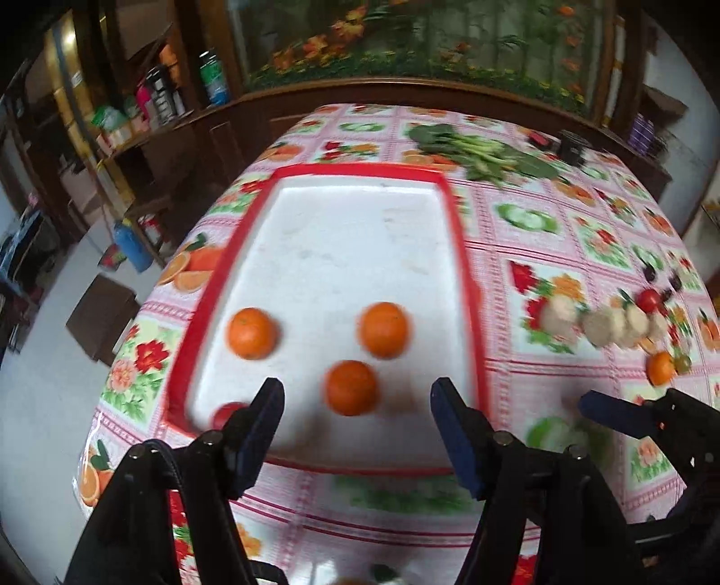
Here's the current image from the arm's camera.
Compare the depth of the red-rimmed tray at (360,170) and point (496,360); which is closer to the camera? Format: JSON Answer: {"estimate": "point (496,360)"}
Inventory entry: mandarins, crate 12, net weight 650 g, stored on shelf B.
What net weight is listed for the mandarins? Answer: The listed net weight is 650 g.
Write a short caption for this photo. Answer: Robot grippers reach toward a tray of fruit on a brightly patterned table.
Check the photo: how much farther is point (453,261) than point (392,515) in centimeters? Format: JSON Answer: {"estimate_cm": 9.8}
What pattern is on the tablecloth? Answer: Flowers and fruit in a grid of squares
Looking at this photo, what's the depth of point (517,352) in centimeters? Format: JSON Answer: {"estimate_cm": 18.2}
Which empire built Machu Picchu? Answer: Machu Picchu was built by the Inca Empire.
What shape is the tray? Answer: The tray is rectangular with rounded corners.
Taking depth into account, what's the distance between point (392,515) and point (517,352) in centimeters? Format: JSON Answer: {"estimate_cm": 14.4}
